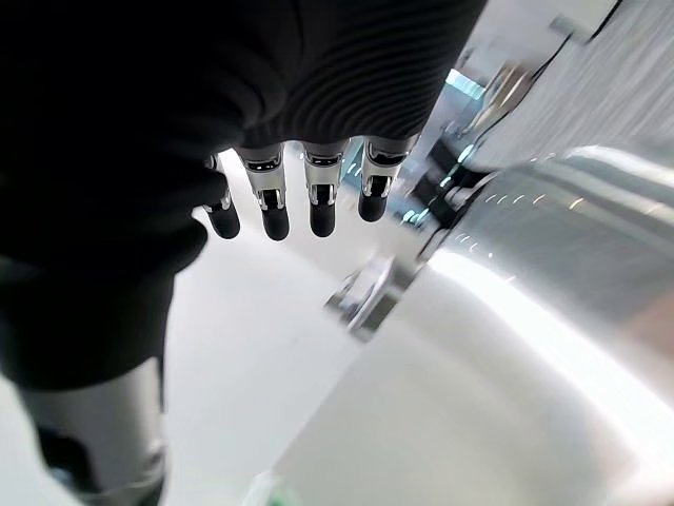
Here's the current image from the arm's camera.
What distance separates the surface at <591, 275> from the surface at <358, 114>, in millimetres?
218 mm
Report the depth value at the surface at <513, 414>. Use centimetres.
19.7 cm
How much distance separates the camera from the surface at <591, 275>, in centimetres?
21.5 cm
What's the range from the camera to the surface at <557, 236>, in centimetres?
27.8 cm
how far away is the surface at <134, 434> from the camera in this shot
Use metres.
0.065 m
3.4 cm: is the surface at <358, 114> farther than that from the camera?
Yes
